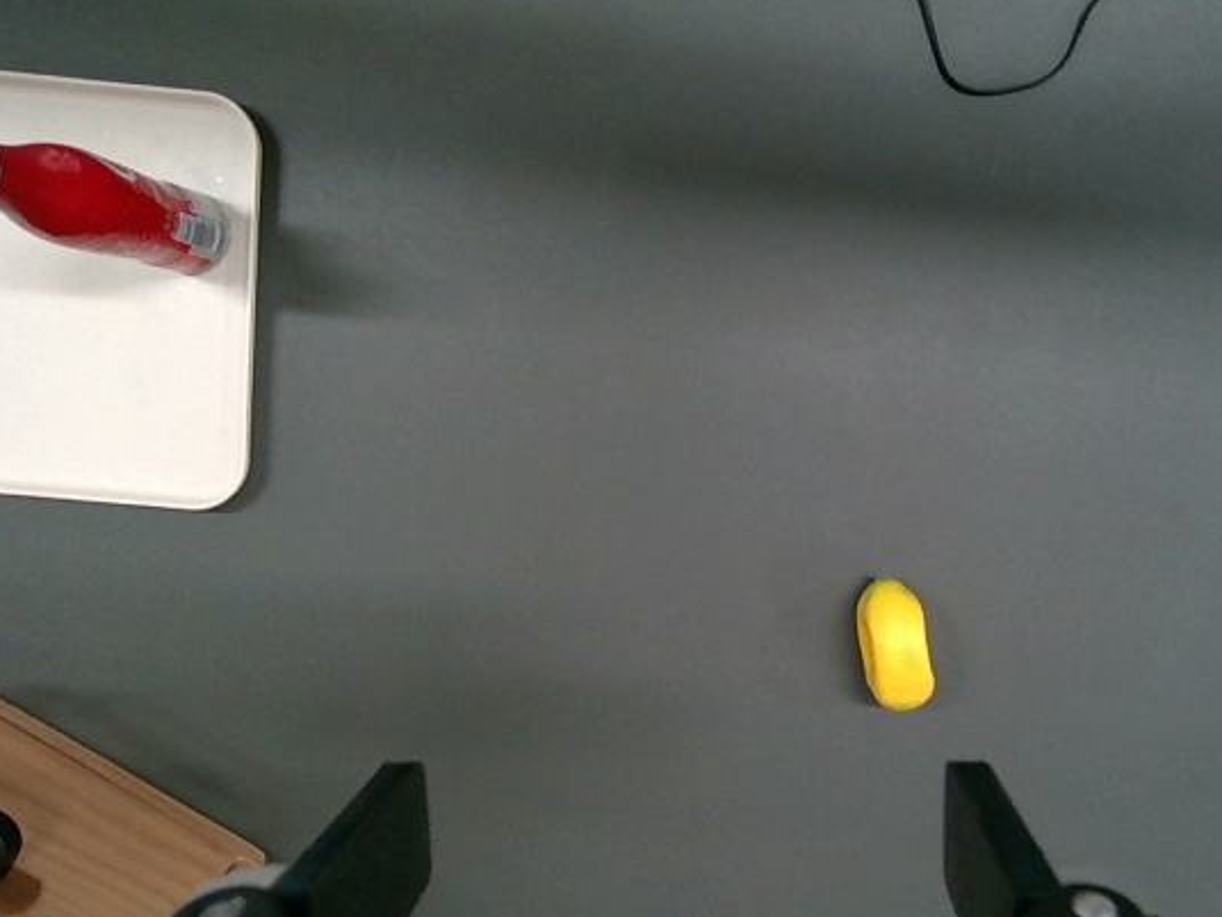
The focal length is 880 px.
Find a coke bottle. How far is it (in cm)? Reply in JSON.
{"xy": [99, 199], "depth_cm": 45.5}
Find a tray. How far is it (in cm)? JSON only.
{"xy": [106, 386], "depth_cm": 57.5}
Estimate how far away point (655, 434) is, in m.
0.588
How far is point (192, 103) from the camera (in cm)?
56.0
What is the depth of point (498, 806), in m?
0.609
